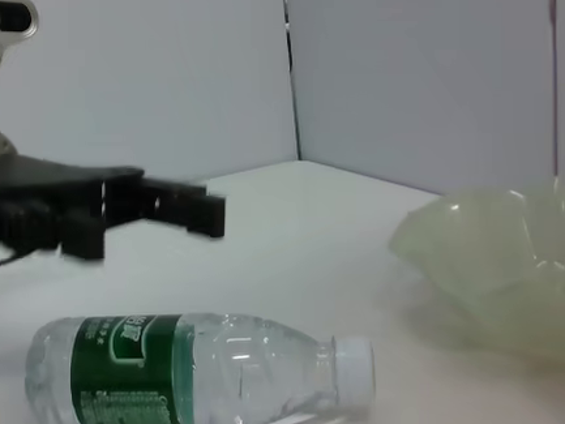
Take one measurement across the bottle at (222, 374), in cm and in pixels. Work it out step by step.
Physical size ~ 17.6 cm
Edges: (27, 370), (373, 378)
Size in pixels = sqrt((373 - 27)**2 + (378 - 370)**2) = 346 px
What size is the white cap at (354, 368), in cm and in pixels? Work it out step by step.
Physical size ~ 3.5 cm
Edges: (352, 337), (357, 409)
Size in pixels = sqrt((357 - 352)**2 + (409 - 337)**2) = 72 px
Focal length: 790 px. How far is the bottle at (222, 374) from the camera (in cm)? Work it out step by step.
Depth = focal length * physical size / size in pixels = 790 * 17.6 / 346 = 40.2 cm
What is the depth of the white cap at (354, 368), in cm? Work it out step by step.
Depth = focal length * physical size / size in pixels = 790 * 3.5 / 72 = 38.4 cm
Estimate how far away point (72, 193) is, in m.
0.34
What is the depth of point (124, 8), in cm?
88.8
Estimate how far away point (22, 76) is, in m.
0.87
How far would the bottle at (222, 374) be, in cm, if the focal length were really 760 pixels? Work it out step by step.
Depth = focal length * physical size / size in pixels = 760 * 17.6 / 346 = 38.7 cm
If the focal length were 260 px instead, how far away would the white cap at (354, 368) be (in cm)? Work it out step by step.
Depth = focal length * physical size / size in pixels = 260 * 3.5 / 72 = 12.6 cm
